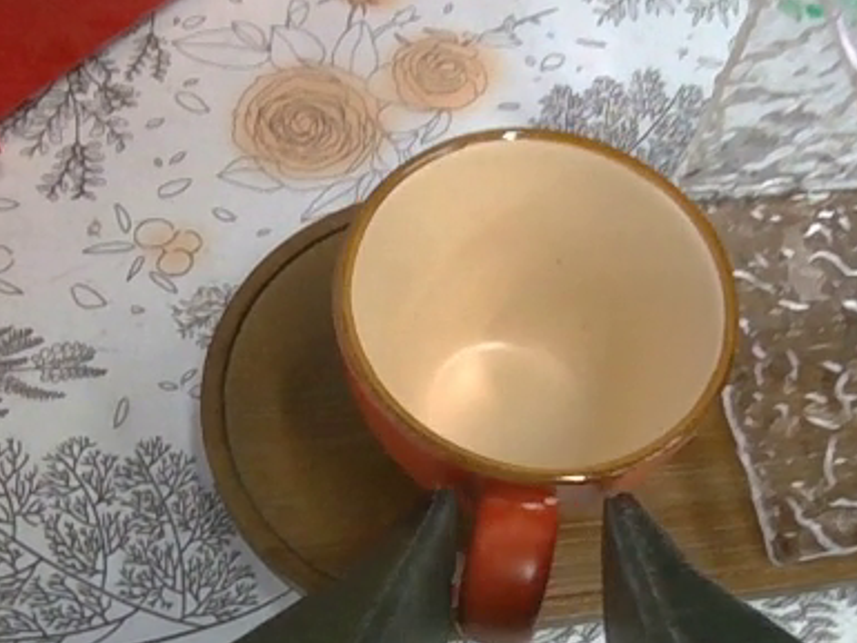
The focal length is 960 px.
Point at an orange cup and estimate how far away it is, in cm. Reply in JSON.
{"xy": [535, 288], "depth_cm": 17.9}
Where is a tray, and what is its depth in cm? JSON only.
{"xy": [312, 488], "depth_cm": 18.8}
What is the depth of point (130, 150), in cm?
24.5
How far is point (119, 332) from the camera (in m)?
0.22
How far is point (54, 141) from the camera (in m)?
0.24
